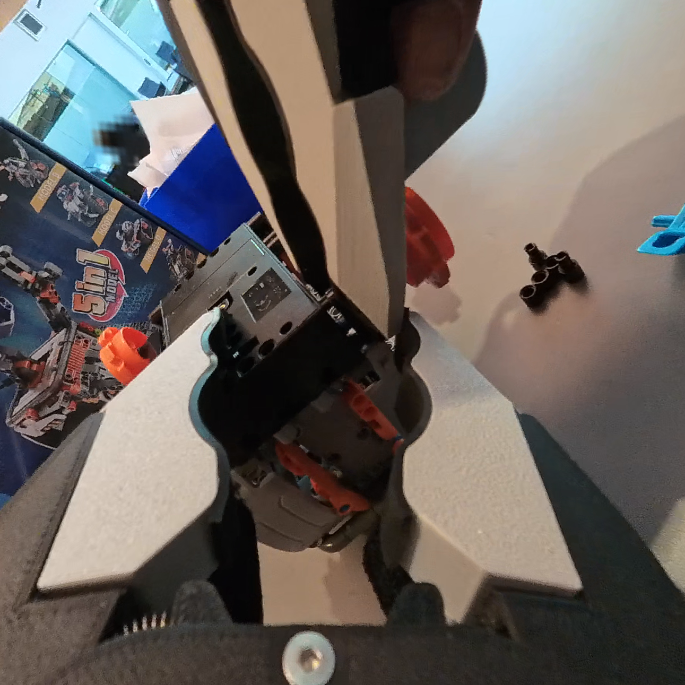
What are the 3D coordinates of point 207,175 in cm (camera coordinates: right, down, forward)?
(-14.0, -16.8, 43.4)

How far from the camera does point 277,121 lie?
0.124 meters

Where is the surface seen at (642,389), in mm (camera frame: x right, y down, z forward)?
(103, 17, 156)

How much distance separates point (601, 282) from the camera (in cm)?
18.6

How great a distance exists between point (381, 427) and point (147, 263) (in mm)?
313

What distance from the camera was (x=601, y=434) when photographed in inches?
6.19

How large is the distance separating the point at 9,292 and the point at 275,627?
35.7cm

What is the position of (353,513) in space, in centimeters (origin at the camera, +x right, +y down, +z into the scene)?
(0.3, 6.9, 17.0)

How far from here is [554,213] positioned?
219 mm

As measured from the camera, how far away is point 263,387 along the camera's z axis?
12.5 centimetres

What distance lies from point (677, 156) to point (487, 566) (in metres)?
0.203

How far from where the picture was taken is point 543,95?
0.871ft

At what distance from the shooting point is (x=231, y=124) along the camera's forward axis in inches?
4.90

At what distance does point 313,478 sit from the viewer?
0.482ft

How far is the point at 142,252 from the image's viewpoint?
37.4 cm
